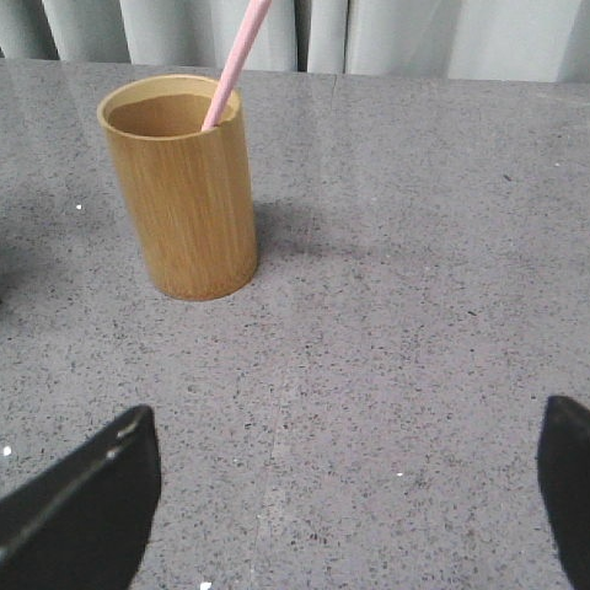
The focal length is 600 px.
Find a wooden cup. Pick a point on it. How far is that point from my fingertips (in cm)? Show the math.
Where the fingertips would meet: at (363, 446), depth ≈ 11.7 cm
Wooden cup: at (183, 175), depth ≈ 34.6 cm
Forward = object depth - fingertip depth = 34.6 - 11.7 = 22.9 cm
Right of the fingertips ≈ -9.6 cm
Down from the fingertips ≈ -9.2 cm
Straight-line distance = √(forward² + right² + down²) = √(22.9² + (-9.6)² + (-9.2)²) = 26.5 cm
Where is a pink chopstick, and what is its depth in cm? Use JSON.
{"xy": [255, 21], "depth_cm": 28.2}
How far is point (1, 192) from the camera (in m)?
0.510
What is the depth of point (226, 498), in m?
0.319
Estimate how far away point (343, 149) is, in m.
0.569
